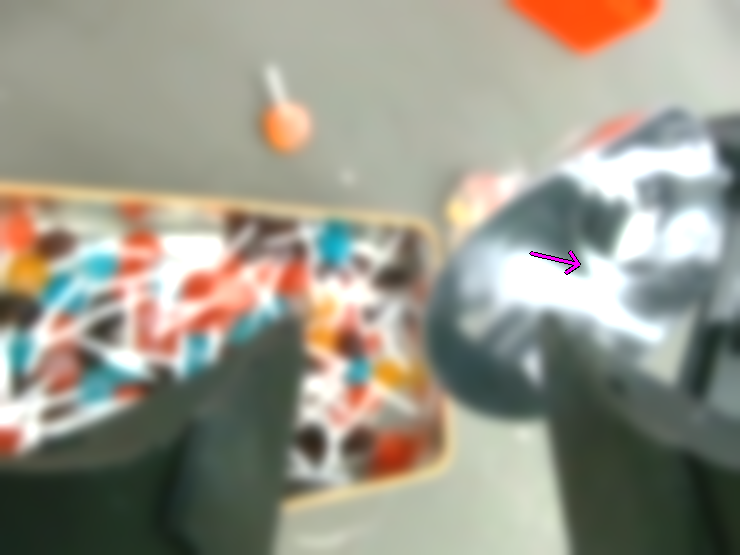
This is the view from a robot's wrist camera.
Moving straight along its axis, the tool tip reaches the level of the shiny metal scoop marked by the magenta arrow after 25 mm.
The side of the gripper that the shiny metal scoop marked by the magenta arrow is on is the right.
